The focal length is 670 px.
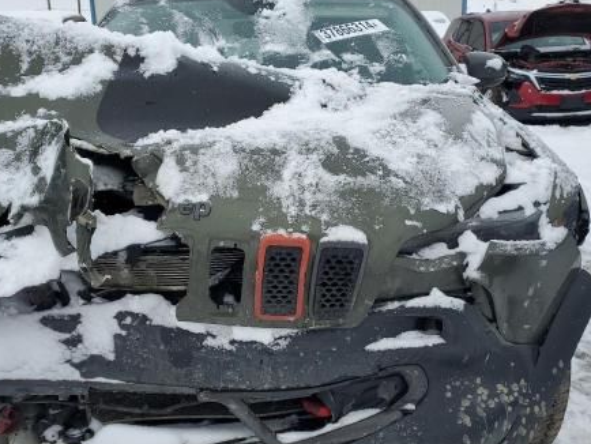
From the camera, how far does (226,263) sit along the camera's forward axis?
1857 mm

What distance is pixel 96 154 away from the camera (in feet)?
6.59

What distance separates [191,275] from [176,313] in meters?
0.11

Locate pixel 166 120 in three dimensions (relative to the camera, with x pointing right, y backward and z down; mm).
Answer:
(-403, -2084, -318)

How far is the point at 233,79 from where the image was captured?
2254 millimetres

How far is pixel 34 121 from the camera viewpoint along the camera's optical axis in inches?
77.5

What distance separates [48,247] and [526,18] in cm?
802

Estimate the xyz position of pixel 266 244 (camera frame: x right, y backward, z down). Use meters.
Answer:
(-0.08, -1.78, 0.06)

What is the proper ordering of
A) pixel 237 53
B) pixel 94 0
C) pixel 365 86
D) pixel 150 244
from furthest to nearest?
pixel 94 0 → pixel 237 53 → pixel 365 86 → pixel 150 244

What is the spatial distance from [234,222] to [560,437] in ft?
5.26

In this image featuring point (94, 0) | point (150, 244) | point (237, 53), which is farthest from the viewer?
point (94, 0)

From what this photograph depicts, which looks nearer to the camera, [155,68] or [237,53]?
[155,68]

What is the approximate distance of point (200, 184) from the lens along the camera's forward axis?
1865 mm

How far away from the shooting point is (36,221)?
1.78 metres

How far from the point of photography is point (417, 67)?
3.14 metres

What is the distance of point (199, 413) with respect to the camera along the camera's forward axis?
190cm

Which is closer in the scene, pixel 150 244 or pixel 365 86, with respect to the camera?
pixel 150 244

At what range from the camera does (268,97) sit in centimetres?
227

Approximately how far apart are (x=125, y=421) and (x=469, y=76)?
2.20 meters

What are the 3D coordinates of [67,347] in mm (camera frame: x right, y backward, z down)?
(-627, -1820, 346)

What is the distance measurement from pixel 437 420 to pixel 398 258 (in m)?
0.47

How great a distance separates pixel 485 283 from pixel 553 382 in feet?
1.30

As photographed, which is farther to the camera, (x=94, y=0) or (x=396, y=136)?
(x=94, y=0)
